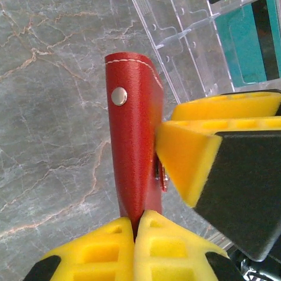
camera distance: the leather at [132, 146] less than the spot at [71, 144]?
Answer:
yes
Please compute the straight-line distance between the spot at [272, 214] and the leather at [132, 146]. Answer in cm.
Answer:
Roughly 5.7cm in a straight line.
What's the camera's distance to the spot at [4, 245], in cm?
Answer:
Estimated at 16.2cm.
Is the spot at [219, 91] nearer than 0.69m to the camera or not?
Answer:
yes
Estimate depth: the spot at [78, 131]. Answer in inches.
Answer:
Looks like 7.7in.
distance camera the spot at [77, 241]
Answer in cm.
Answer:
The depth is 6.9cm.
